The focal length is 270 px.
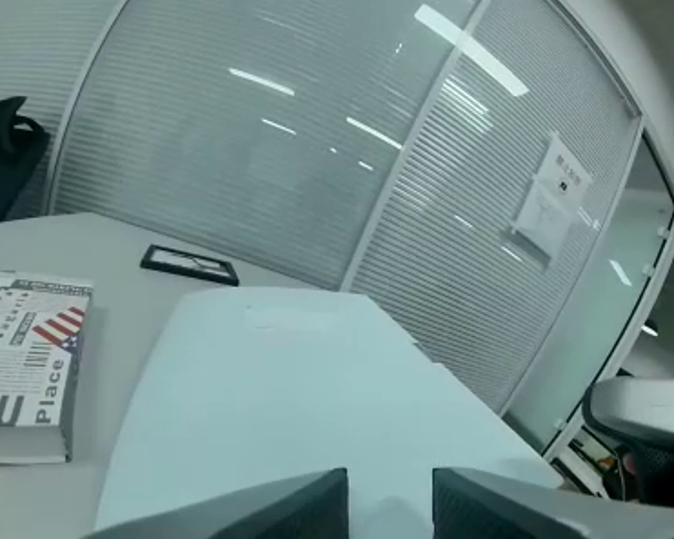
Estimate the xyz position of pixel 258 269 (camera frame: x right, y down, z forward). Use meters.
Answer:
(-0.232, -0.004, 0.830)

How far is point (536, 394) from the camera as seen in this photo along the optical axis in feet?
5.25

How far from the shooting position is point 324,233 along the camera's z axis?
0.90 meters

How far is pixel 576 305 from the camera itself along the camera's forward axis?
1314mm

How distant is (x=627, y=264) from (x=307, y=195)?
2054 mm

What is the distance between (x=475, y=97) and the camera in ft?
2.90

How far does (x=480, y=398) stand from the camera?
1.16 m

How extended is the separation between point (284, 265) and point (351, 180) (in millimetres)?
342

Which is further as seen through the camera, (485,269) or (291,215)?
(485,269)

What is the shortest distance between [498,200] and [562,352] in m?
1.39

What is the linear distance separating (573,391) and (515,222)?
1591 millimetres

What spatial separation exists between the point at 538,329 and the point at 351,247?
1043mm

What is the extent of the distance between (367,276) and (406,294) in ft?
0.54

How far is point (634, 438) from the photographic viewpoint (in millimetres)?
57

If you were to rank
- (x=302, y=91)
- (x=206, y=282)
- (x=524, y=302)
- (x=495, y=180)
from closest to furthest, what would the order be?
(x=206, y=282), (x=302, y=91), (x=495, y=180), (x=524, y=302)

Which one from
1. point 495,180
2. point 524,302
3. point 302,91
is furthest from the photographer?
point 524,302

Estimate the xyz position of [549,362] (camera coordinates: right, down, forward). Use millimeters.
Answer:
(1540, 611, 1544)

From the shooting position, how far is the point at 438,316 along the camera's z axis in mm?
1025

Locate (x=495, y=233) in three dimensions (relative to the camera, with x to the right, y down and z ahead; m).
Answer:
(0.613, -0.168, 0.993)

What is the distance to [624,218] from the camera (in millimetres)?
1184

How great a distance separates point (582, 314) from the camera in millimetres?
1338

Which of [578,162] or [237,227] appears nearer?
[237,227]

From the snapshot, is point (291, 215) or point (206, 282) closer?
point (206, 282)
